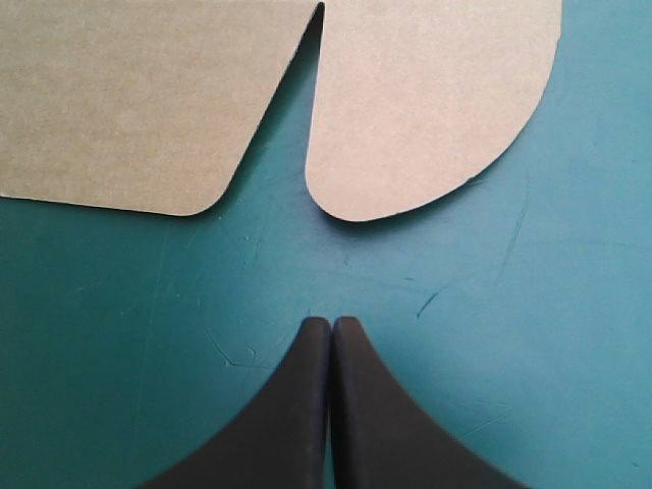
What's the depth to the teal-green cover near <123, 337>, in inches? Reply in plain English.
Depth: 8.1 inches.
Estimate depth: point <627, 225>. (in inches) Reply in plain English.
Estimated at 7.4 inches.
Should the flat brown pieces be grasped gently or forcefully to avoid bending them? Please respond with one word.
Gently
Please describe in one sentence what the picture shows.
The picture shows two flat, light brown pieces with rounded corners resting on a scratched teal surface, with the dark tips of a gripper visible at the bottom.
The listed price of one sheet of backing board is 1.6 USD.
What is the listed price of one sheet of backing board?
The listed price is 1.6 USD.
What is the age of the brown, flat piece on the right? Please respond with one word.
Unknown
